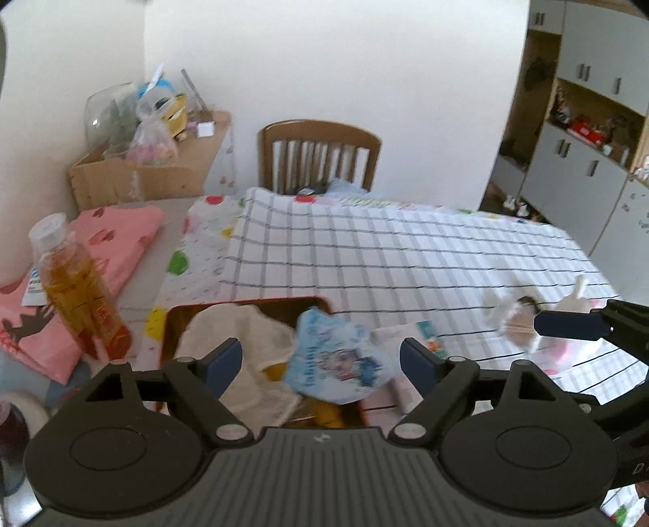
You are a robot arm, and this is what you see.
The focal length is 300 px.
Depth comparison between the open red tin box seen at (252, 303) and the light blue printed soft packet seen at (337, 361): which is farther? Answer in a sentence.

Between the light blue printed soft packet seen at (337, 361) and the open red tin box seen at (252, 303), the one that lies farther from the camera is the open red tin box.

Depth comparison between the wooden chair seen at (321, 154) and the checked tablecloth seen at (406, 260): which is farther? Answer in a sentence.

Between the checked tablecloth seen at (406, 260) and the wooden chair seen at (321, 154), the one that lies farther from the camera is the wooden chair.

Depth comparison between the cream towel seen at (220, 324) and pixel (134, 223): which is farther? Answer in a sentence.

Between pixel (134, 223) and the cream towel seen at (220, 324), the one that lies farther from the camera is pixel (134, 223).

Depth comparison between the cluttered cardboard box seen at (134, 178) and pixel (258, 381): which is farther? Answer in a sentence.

Between pixel (258, 381) and the cluttered cardboard box seen at (134, 178), the one that lies farther from the camera is the cluttered cardboard box seen at (134, 178).

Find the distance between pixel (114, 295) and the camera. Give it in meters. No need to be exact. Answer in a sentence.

The depth of pixel (114, 295) is 0.37 meters.

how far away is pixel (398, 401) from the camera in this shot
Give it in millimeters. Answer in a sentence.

The camera sees pixel (398, 401) at a depth of 298 millimeters.

